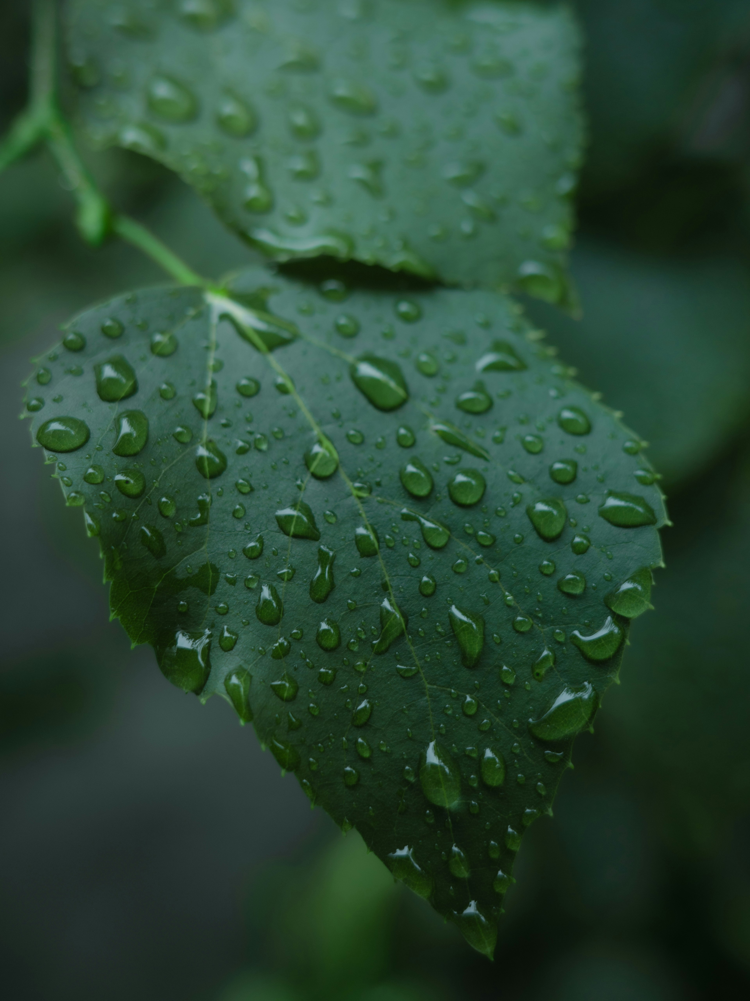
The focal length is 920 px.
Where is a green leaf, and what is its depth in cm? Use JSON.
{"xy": [362, 549], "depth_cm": 7.3}
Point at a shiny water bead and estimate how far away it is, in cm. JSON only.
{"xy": [566, 715], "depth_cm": 6.9}
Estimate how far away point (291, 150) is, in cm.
8.9
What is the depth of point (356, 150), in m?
0.09
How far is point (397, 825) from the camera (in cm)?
6.9
